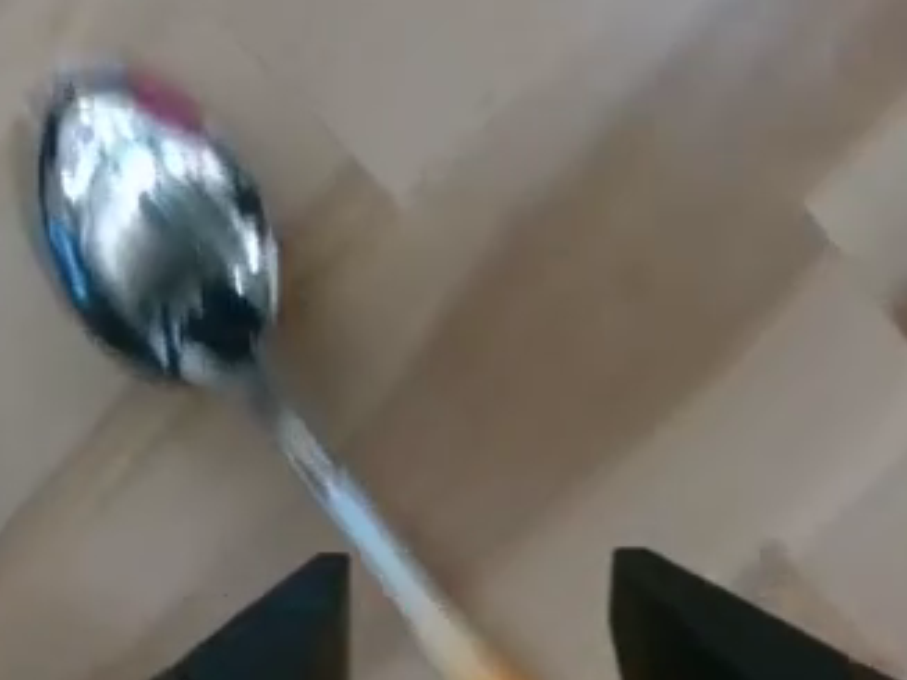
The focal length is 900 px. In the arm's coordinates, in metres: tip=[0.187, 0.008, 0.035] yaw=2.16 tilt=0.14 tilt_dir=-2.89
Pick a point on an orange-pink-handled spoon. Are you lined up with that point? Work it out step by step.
Orange-pink-handled spoon: at (309, 473)
Where the gripper would land: (460, 495)
Offset right in the image ≈ -0.025 m
Offset up in the image ≈ 0.004 m
Image right, in the arm's axes = (cos(yaw), sin(yaw)) = (cos(2.16), sin(2.16)) = (-0.556, 0.831)
Image up, in the arm's axes = (-sin(yaw), cos(yaw)) = (-0.831, -0.556)
Move = offset right × image right + offset up × image up = -0.025 × (-0.556, 0.831) + 0.004 × (-0.831, -0.556) = (0.011, -0.023) m
Target = tip + move = (0.187, 0.008) + (0.011, -0.023) = (0.198, -0.015) m
Length of the move = √(0.011² + (-0.023)²) = 0.025 m
Lined up (within 0.02 m)? 0.025 ≥ 0.02, so no
